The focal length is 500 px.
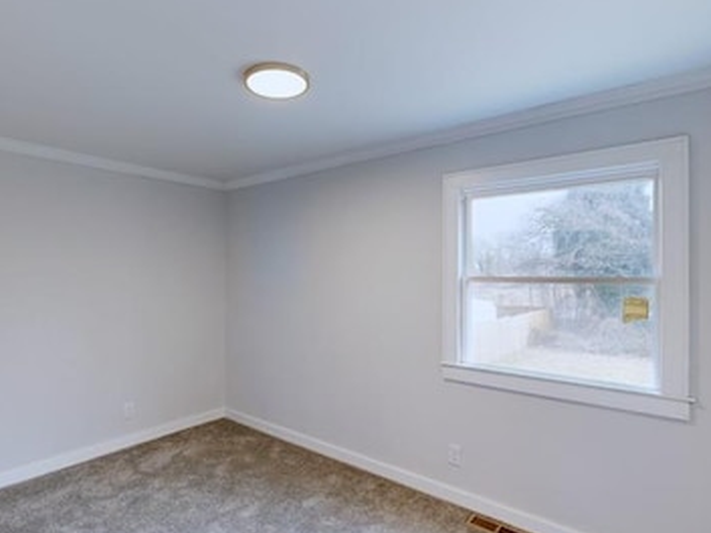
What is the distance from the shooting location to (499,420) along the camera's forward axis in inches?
111

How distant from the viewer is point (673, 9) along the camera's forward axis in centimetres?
175

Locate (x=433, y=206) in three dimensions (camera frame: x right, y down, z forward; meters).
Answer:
(0.46, -0.37, 3.11)

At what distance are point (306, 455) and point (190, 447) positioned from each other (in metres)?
0.88

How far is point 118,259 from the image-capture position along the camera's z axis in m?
3.60

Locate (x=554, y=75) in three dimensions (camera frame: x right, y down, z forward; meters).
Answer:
(0.85, -0.83, 2.24)

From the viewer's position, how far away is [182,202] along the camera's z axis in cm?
406

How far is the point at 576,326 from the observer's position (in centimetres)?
263

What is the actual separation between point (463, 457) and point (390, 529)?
23.6 inches

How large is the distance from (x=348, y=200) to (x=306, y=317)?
0.96 m

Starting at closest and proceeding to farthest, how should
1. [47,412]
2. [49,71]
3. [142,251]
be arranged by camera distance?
[49,71], [47,412], [142,251]

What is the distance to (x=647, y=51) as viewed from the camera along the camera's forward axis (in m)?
2.04

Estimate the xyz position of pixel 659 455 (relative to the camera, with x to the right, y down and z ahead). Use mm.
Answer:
(1355, 853, 2339)

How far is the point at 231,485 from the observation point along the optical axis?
309 cm

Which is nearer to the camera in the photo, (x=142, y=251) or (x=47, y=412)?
(x=47, y=412)

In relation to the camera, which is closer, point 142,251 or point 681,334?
point 681,334

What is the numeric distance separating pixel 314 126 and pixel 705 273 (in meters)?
2.03

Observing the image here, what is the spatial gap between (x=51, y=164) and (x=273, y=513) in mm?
2677

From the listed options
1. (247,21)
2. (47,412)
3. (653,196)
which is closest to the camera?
(247,21)

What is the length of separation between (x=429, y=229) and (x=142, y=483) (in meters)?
2.43

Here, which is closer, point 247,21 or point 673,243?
point 247,21

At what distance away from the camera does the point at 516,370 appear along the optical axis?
2.78m

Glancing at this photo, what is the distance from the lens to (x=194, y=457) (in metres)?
3.48
